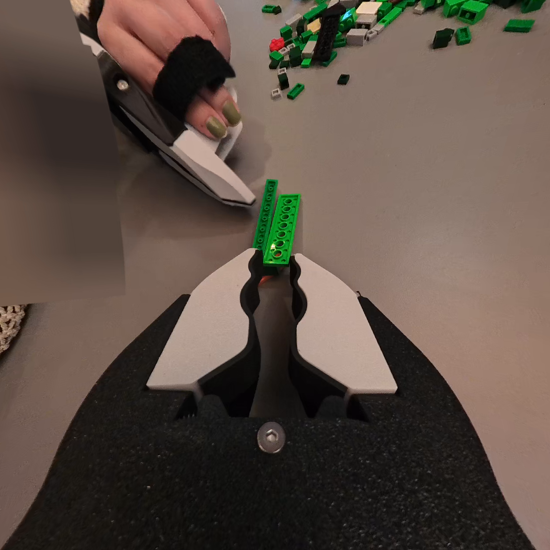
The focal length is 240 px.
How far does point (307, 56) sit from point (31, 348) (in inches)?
13.66

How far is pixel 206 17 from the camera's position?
5.76 inches

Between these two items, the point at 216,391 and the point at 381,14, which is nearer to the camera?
the point at 216,391

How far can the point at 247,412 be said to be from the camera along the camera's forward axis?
13.4cm

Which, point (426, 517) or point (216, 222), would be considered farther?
point (216, 222)

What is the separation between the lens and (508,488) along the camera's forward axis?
10.0 cm

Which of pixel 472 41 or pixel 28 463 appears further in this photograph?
pixel 472 41

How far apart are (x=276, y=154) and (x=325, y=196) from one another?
0.061m

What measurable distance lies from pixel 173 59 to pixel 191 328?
0.144 metres

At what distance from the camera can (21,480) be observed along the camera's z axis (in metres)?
0.153

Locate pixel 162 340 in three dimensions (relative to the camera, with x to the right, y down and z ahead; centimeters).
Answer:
(-3.6, 2.1, 7.5)

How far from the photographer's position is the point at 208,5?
14.6 cm

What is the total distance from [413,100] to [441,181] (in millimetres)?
77

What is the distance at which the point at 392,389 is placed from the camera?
0.063 metres

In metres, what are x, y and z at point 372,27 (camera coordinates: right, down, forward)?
(0.088, -0.223, 0.214)

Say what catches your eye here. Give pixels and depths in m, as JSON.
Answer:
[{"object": "wide green plate", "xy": [281, 228], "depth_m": 0.155}, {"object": "grey worktop", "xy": [419, 189], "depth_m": 0.154}]

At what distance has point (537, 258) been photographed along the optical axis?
12.5 cm

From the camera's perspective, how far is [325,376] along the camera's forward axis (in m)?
0.066
